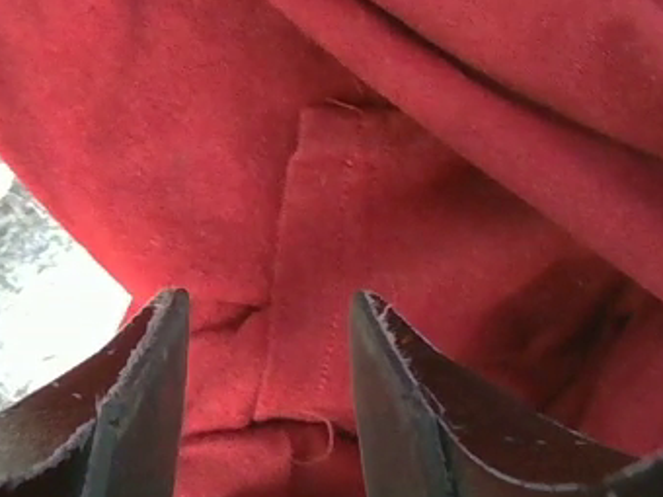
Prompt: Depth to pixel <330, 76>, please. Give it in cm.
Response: 18.7cm from the camera.

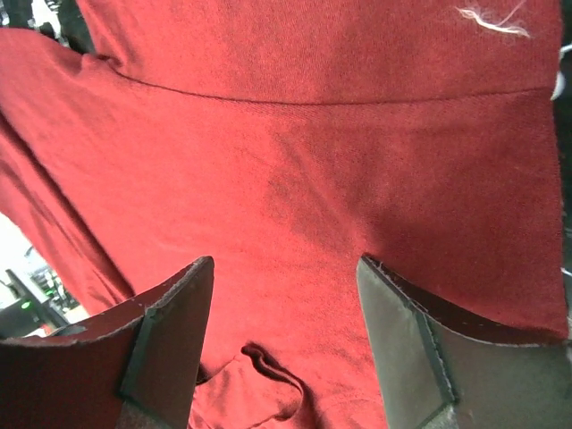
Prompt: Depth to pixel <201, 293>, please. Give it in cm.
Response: 12.9cm from the camera.

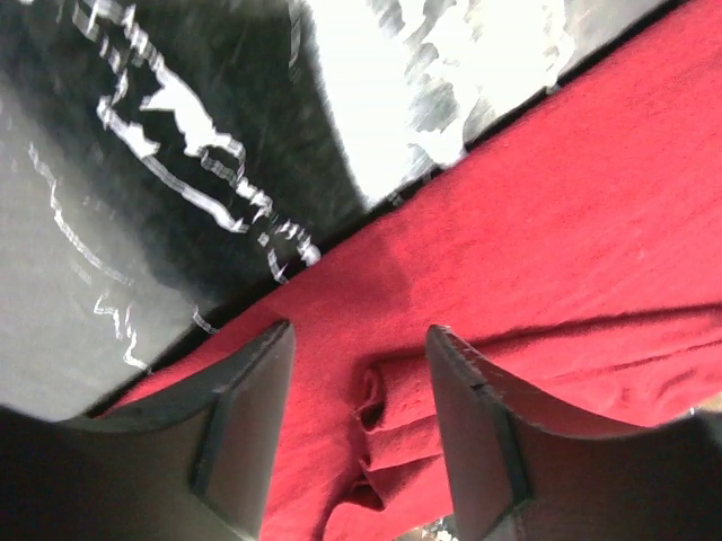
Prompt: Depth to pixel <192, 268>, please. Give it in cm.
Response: 12.4cm from the camera.

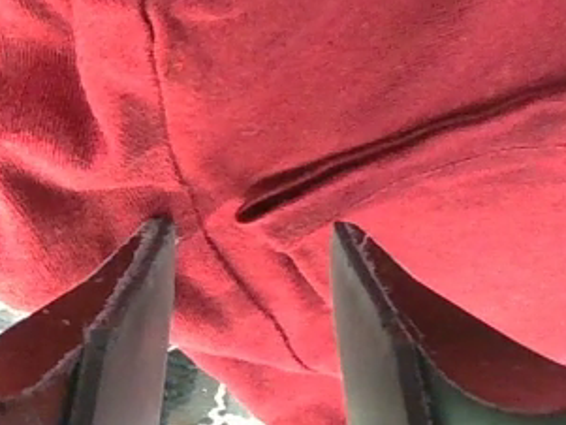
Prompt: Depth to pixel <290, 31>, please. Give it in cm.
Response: 11.4cm from the camera.

